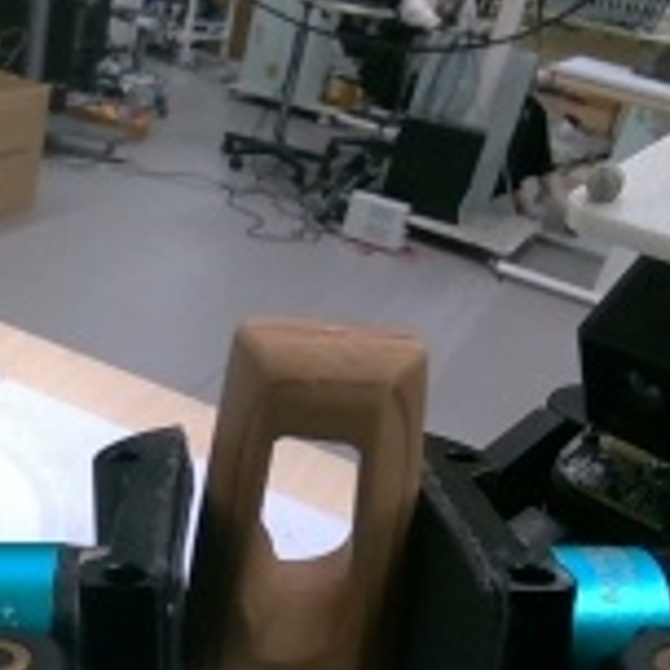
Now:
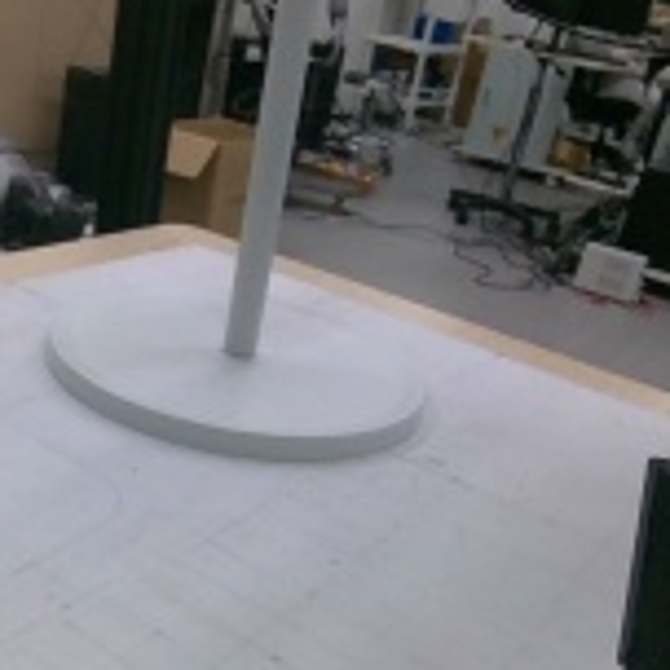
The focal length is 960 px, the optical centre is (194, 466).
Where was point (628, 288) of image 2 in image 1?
[392, 237]
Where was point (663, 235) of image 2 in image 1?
[424, 183]
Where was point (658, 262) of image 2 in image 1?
[421, 209]
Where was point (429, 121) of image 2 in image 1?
[207, 54]
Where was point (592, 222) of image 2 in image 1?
[359, 169]
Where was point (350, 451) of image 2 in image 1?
out of view
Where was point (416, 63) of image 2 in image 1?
out of view
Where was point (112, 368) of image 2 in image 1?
out of view
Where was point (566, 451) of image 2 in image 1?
hidden
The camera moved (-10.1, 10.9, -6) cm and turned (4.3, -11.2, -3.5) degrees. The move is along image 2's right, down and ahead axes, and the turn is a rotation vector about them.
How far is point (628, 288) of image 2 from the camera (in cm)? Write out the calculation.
Match in image 1: (392, 237)
Lens distortion: small
Without the rotation = (392, 237) rotated by (-4.3, 11.2, 3.5) degrees = (606, 319)
Parallax in y = 319 - 288 = 31 px
Pixels from centre = 319 - 466 = -147 px
Depth = (focal length · move down - pixels from centre · move ahead) / parallax = (960 · 10.9 - (-147) · (-6)) / 31 = (10464 - 882) / 31 = 9582 / 31 = 309.1 cm
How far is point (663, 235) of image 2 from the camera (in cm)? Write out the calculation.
Match in image 1: (424, 183)
Lens distortion: small
Without the rotation = (424, 183) rotated by (-4.3, 11.2, 3.5) degrees = (644, 264)
Parallax in y = 264 - 235 = 29 px
Pixels from centre = 264 - 466 = -202 px
Depth = (focal length · move down - pixels from centre · move ahead) / parallax = (960 · 10.9 - (-202) · (-6)) / 29 = (10464 - 1212) / 29 = 9252 / 29 = 319.0 cm
